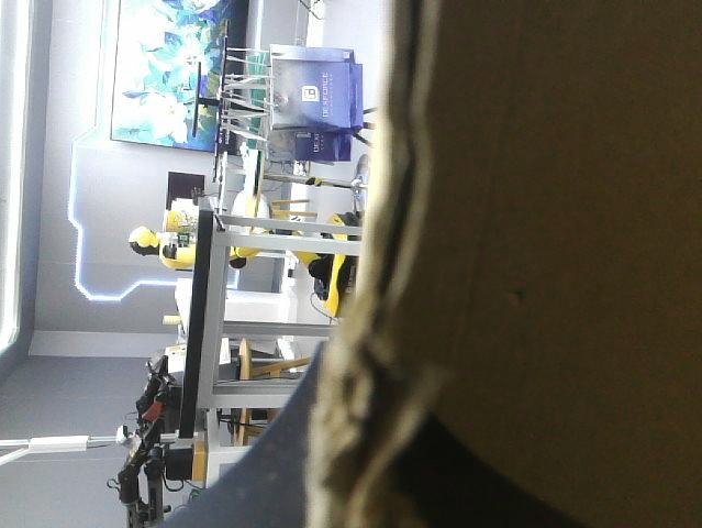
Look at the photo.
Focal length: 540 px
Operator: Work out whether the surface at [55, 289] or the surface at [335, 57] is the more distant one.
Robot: the surface at [55, 289]
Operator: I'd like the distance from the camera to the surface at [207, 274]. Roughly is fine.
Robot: 2.1 m
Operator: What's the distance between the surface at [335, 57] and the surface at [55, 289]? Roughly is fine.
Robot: 5.0 m
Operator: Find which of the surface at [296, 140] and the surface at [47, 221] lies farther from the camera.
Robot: the surface at [47, 221]
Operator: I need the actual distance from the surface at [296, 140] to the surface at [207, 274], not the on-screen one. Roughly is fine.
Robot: 1.0 m
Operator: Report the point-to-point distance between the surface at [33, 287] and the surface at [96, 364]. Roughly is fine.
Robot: 1.1 m
